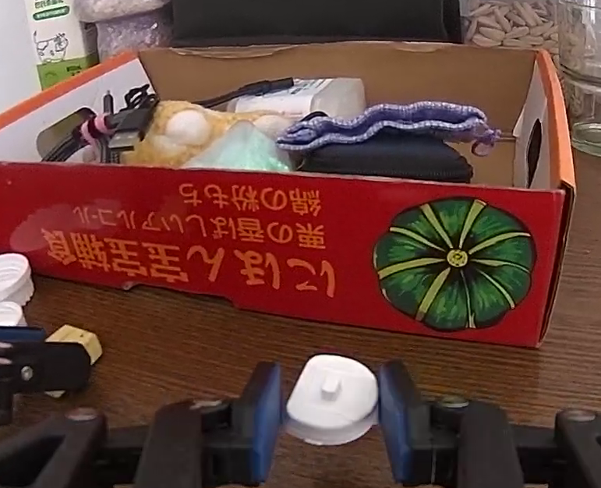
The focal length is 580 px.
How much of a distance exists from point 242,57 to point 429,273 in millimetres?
282

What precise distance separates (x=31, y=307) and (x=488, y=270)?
21.7 cm

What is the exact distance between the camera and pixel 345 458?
18.1 cm

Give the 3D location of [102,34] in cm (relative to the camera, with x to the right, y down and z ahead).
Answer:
(-21.0, -21.8, 55.8)

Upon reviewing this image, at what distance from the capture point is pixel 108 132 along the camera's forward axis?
0.302m

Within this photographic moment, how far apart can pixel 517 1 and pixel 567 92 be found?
8.7cm

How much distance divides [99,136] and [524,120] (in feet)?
0.873

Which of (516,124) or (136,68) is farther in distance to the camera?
(136,68)

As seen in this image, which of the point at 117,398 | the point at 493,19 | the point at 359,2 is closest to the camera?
the point at 117,398

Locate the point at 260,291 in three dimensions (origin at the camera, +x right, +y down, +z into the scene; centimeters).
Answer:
(-1.7, 2.0, 24.2)

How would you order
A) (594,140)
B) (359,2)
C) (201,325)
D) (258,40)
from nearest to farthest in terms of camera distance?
(201,325) < (594,140) < (359,2) < (258,40)

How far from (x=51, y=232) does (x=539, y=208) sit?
22.1cm

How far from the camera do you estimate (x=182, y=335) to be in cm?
24.4

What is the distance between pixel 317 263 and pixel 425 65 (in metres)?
0.223

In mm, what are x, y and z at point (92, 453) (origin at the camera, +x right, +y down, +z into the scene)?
(-32, 32, 81)

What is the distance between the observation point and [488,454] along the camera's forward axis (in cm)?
7.6

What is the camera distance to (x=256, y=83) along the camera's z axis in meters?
0.394

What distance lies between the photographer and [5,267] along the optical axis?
275 millimetres

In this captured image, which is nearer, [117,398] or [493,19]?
[117,398]

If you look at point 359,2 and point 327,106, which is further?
point 359,2

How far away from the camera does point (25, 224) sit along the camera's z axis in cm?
27.3

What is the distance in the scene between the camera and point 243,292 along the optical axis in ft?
0.806

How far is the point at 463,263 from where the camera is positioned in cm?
20.1
